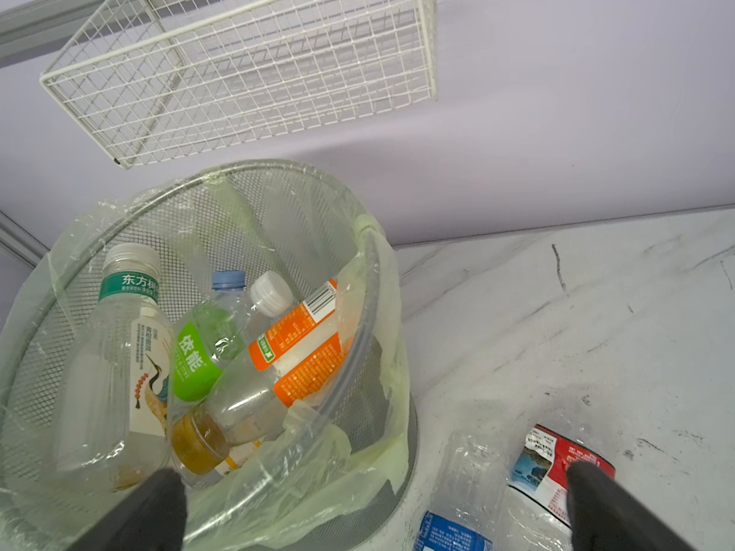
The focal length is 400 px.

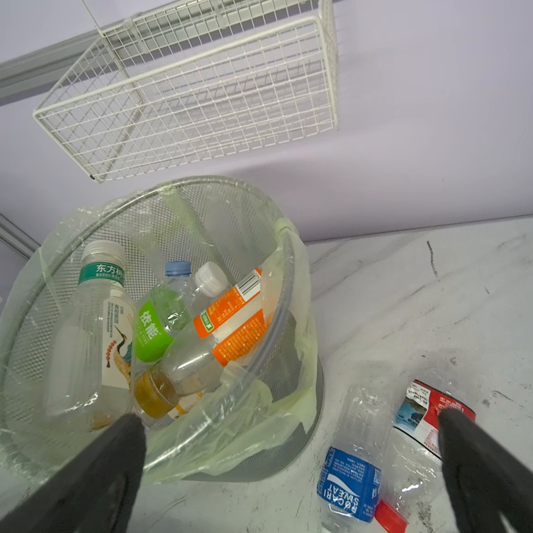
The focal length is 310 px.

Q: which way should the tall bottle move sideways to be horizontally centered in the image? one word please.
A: Right
